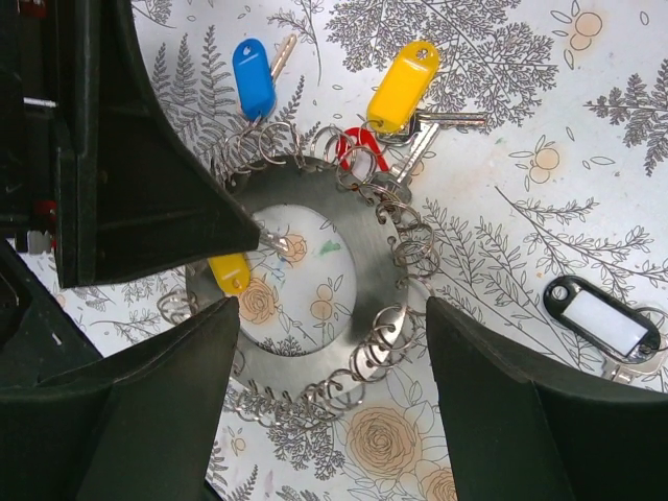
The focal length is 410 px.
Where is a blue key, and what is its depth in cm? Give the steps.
Pixel: (254, 78)
Opposite edges: (246, 40), (261, 117)
Apparent span = √((261 − 246)² + (117 − 40)²) = 78 px
True span ≈ 4.6 cm
Distance = focal length × true span / apparent span = 410 × 4.6 / 78 = 24.2 cm
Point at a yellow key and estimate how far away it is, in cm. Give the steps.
Pixel: (407, 80)
Opposite edges: (378, 130), (428, 44)
Apparent span = √((428 − 378)² + (130 − 44)²) = 99 px
True span ≈ 4.8 cm
Distance = focal length × true span / apparent span = 410 × 4.8 / 99 = 19.9 cm
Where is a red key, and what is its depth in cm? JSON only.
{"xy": [362, 136], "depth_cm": 21.5}
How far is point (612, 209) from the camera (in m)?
0.178
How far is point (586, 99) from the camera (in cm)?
18.0
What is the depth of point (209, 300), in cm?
25.2
